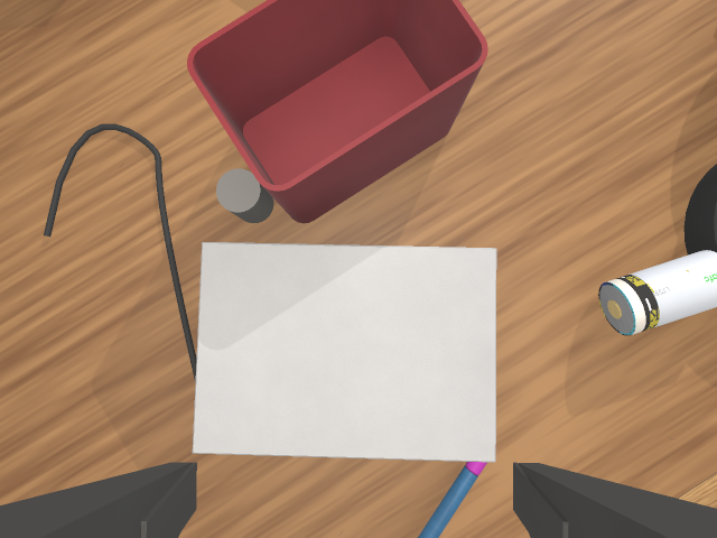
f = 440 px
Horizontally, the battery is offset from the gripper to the right.
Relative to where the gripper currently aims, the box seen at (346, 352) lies 0.004 m left and 0.016 m up.
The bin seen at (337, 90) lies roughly 0.240 m from the fingertips.
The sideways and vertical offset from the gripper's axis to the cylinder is 0.061 m left and 0.100 m up.
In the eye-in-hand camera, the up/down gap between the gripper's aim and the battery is 0.046 m up.
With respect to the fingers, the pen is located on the right.
